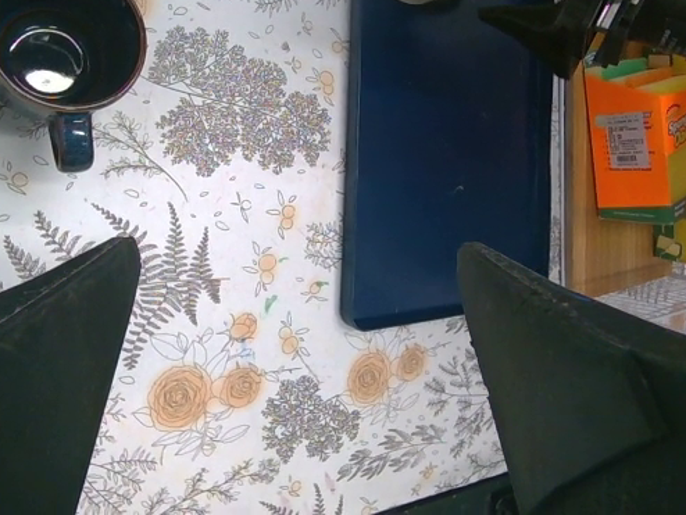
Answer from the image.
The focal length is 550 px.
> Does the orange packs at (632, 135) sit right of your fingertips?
Yes
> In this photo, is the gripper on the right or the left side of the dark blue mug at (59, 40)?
Right
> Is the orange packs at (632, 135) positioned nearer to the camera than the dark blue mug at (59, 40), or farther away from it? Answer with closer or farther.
Farther
